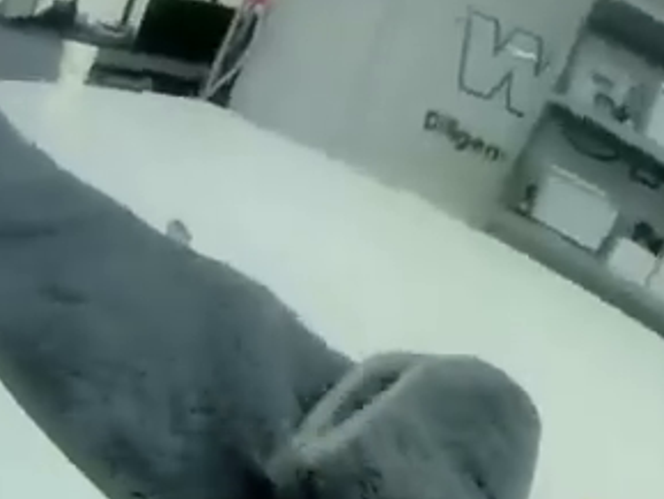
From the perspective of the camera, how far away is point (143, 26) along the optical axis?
11.356 ft

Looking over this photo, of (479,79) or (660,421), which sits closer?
(660,421)

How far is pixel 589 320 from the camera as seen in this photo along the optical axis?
65.7 centimetres

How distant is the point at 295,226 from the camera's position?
1.663 feet

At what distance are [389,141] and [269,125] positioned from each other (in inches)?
27.79

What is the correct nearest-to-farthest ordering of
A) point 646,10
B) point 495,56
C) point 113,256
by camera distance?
point 113,256 → point 646,10 → point 495,56

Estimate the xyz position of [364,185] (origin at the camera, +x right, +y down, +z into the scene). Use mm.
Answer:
(58, -119, 893)

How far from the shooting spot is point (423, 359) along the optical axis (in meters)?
0.227

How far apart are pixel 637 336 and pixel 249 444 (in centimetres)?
78.0

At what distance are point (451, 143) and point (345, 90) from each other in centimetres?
66.2

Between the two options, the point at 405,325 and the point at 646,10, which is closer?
the point at 405,325

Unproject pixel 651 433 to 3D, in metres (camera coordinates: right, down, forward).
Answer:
(0.298, 0.168, 0.361)

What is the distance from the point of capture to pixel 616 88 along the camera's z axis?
1.769 metres

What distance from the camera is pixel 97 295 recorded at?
0.740 ft

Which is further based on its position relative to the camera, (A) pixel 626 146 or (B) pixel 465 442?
(A) pixel 626 146

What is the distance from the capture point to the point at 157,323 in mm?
224

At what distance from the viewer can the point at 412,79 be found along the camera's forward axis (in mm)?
2561

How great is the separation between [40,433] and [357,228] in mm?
468

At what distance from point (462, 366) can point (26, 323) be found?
0.210m

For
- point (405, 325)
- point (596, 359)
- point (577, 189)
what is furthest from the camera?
point (577, 189)

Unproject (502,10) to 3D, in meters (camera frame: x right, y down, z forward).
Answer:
(0.882, -1.337, 2.326)

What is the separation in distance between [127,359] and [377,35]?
2.683 metres

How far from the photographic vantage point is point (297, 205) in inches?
22.92
